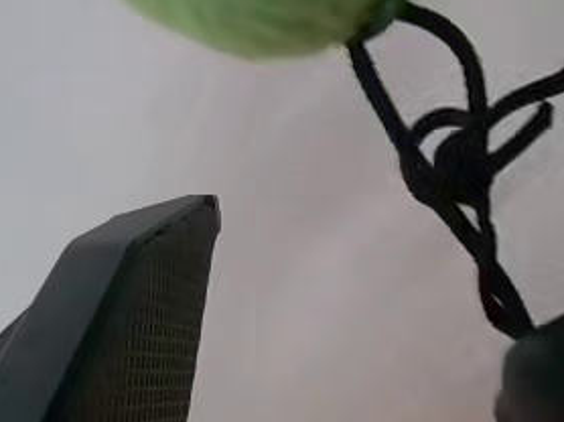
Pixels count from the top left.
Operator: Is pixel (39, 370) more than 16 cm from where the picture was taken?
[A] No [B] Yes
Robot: [A]
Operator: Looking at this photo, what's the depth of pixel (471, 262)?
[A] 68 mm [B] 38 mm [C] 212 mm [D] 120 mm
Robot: [D]
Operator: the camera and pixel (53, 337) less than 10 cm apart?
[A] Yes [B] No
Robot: [A]
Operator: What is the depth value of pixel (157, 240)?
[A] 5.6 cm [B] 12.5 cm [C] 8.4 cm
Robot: [C]
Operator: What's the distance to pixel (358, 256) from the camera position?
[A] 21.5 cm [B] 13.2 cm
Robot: [B]
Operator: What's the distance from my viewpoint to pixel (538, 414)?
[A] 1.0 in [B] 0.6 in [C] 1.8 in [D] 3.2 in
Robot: [D]
